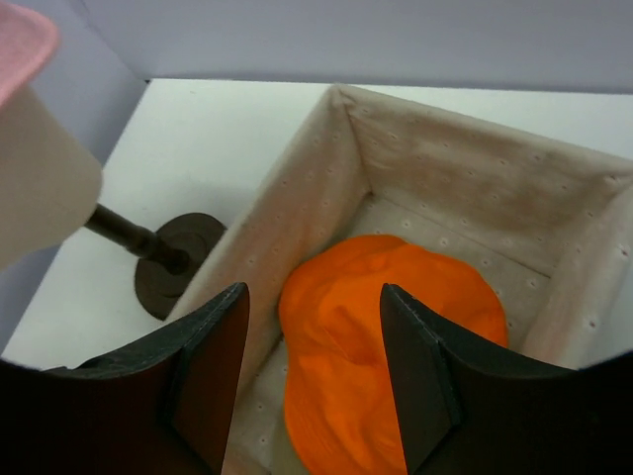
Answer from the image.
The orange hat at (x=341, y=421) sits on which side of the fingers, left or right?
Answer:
Right
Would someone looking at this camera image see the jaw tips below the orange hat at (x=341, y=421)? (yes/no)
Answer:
No
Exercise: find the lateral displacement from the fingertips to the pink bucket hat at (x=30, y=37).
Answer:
Left by 18.1 centimeters
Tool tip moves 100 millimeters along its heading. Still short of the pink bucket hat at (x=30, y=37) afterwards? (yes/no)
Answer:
Yes
